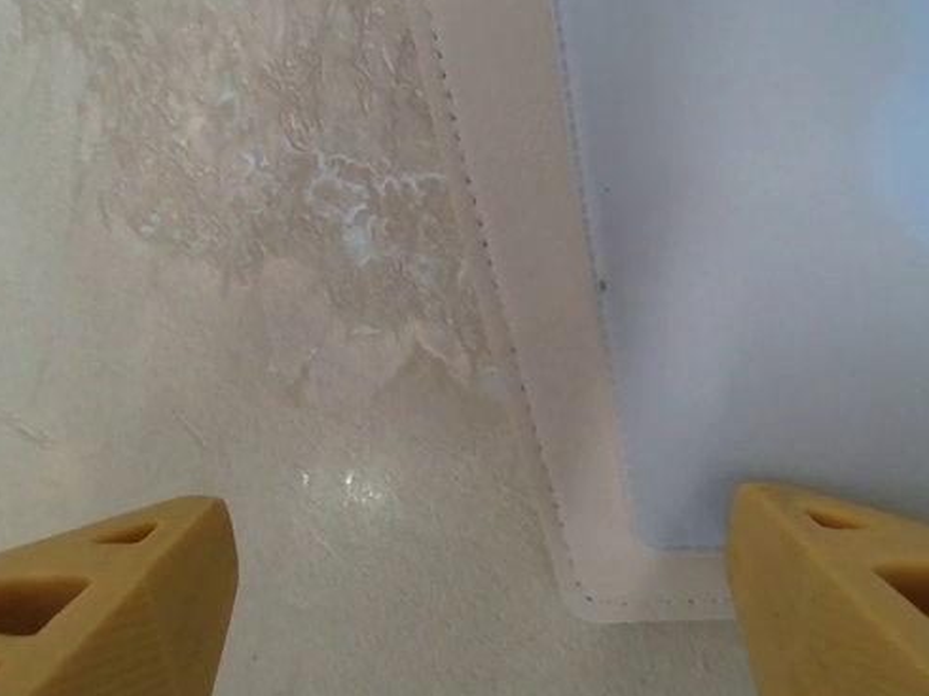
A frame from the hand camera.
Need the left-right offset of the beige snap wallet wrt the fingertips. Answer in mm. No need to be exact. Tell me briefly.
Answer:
About 37 mm right.
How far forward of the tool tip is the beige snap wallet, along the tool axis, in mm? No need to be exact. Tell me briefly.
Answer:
Approx. 25 mm.
